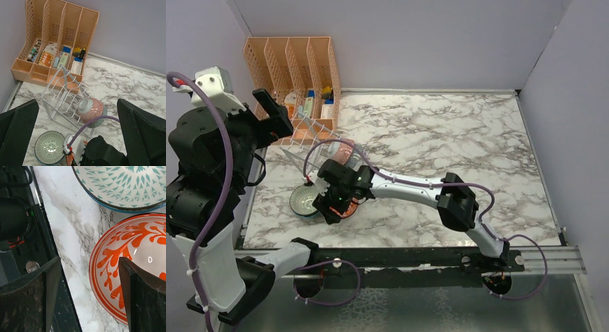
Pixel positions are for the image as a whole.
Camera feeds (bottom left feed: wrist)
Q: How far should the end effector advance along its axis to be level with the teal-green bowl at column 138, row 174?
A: 8.1 cm
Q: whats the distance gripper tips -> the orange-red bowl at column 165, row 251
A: 8.5 cm
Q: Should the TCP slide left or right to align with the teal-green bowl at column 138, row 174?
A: Right
